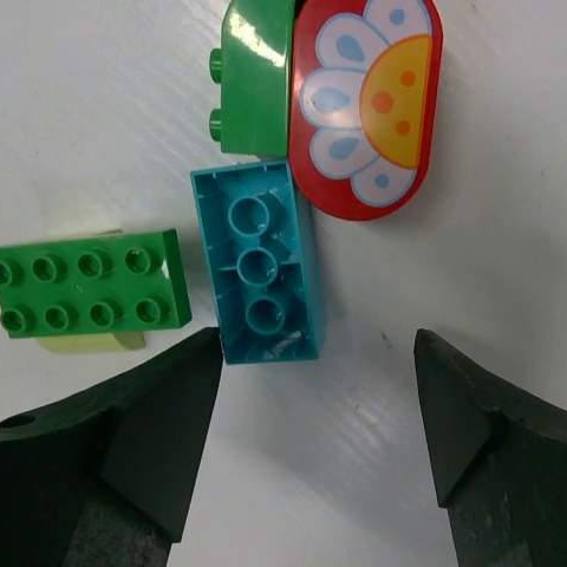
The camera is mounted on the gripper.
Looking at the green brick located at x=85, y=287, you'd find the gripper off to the right in this shot.
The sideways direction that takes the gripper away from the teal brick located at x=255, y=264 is right.
